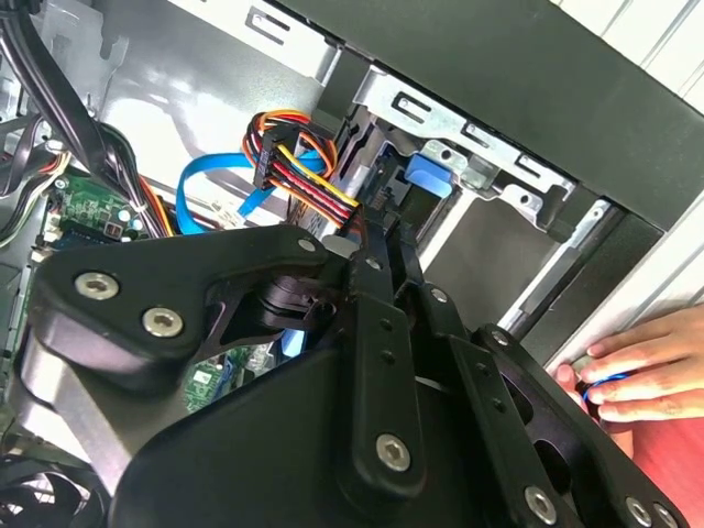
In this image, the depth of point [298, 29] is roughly 120 mm.
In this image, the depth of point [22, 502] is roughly 322 mm.
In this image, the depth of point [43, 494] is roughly 330 mm.
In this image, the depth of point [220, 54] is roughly 273 mm.
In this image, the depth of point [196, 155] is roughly 303 mm.
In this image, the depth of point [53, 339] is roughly 68 mm.
